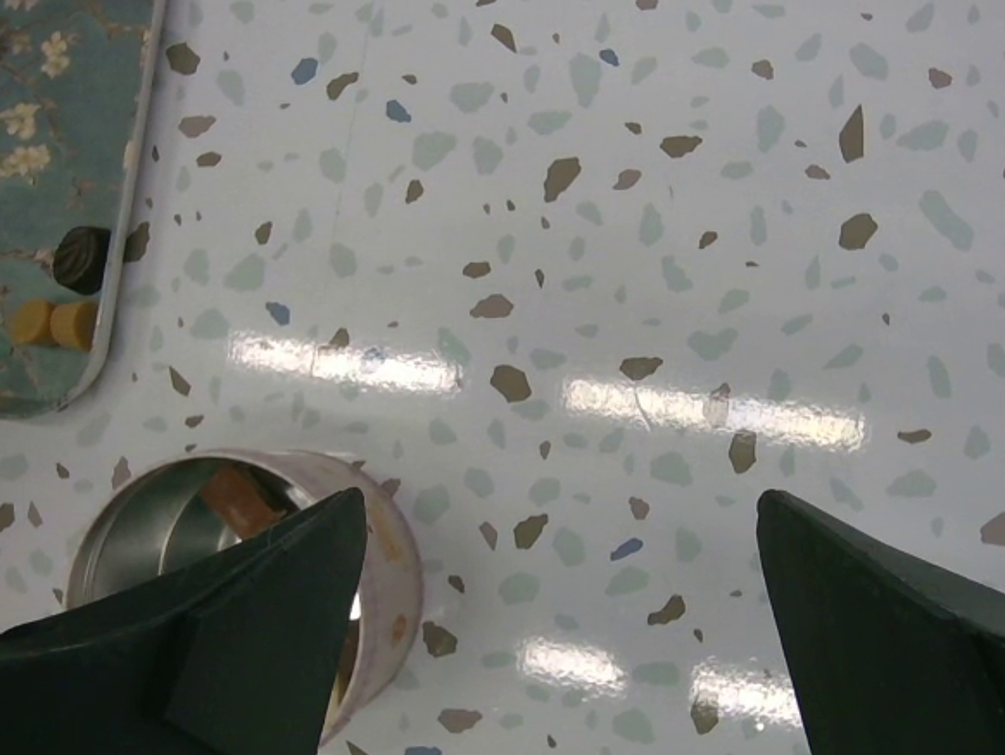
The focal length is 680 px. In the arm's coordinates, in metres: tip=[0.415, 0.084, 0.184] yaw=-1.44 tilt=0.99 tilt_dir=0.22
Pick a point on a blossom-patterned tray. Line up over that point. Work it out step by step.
Blossom-patterned tray: at (75, 56)
Where the gripper would land: (615, 502)
Gap right in the image ≈ -0.286 m
Gap up in the image ≈ 0.236 m
Image right, in the arm's axes = (cos(yaw), sin(yaw)) = (cos(-1.44), sin(-1.44)) = (0.130, -0.991)
Image up, in the arm's axes = (-sin(yaw), cos(yaw)) = (0.991, 0.130)
Move = gap right · image right + gap up · image up = -0.286 · (0.130, -0.991) + 0.236 · (0.991, 0.130) = (0.197, 0.314) m
New position = tip + move = (0.415, 0.084) + (0.197, 0.314) = (0.612, 0.398) m
Length of the move = √(0.197² + 0.314²) = 0.371 m
Lined up before the move (within 0.02 m)? 0.371 ≥ 0.02, so no
